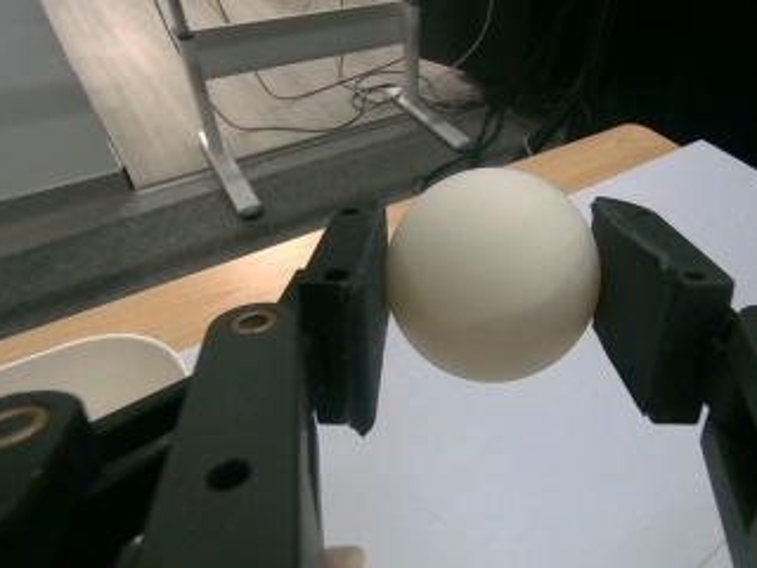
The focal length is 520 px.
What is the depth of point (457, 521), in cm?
29.1
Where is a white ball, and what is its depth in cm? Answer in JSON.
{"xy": [493, 256], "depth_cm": 9.9}
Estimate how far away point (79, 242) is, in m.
1.418
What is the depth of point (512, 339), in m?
0.100
